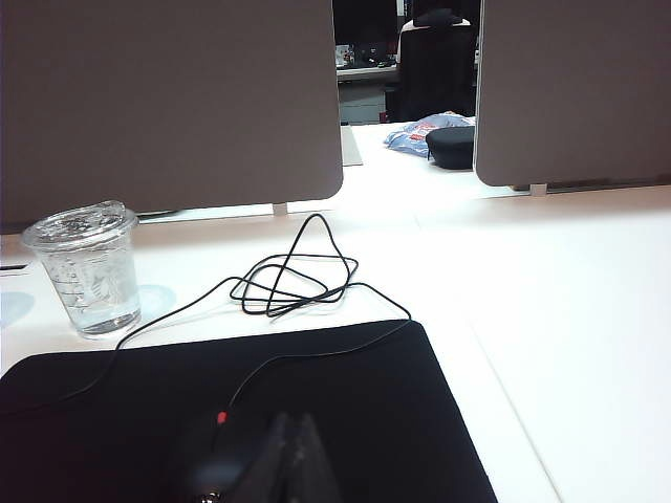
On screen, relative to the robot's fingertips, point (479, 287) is higher.
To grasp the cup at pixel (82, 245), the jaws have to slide left.
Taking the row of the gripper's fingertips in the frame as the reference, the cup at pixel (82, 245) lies above it.
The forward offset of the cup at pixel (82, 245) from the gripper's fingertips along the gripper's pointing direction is 0.287 metres.
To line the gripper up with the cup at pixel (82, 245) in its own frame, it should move 0.220 metres to the left and 0.131 metres down.
